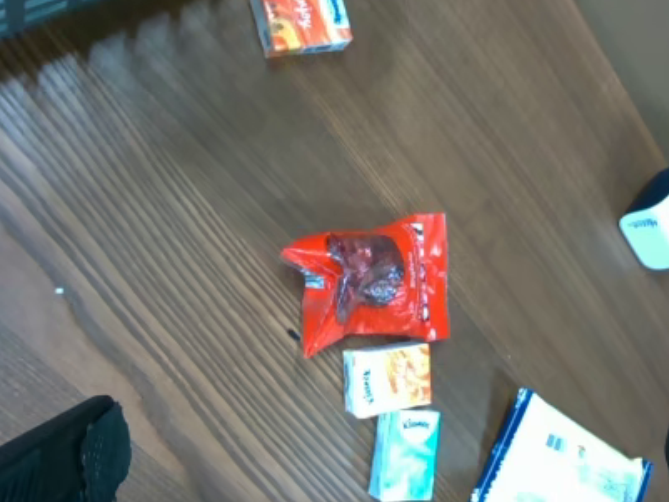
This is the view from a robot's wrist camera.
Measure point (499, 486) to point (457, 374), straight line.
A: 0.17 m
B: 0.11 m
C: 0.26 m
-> B: 0.11 m
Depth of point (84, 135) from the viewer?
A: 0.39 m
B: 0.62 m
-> A: 0.39 m
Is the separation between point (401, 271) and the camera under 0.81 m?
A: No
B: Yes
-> B: Yes
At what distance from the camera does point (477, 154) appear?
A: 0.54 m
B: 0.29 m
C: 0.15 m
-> A: 0.54 m
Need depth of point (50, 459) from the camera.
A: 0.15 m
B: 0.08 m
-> B: 0.08 m
